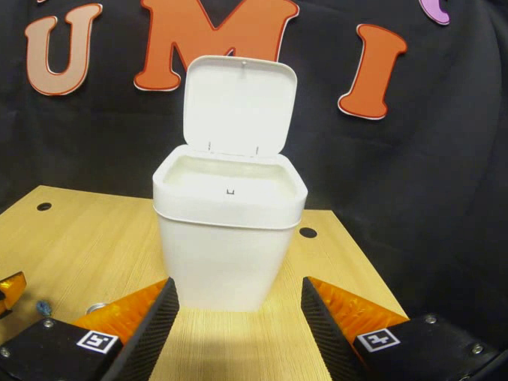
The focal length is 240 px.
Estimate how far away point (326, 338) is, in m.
0.084
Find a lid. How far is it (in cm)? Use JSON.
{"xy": [239, 88], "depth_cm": 37.6}
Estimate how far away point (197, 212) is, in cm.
26.9
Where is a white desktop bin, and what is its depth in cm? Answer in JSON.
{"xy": [229, 186], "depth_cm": 45.8}
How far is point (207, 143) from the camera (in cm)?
42.9
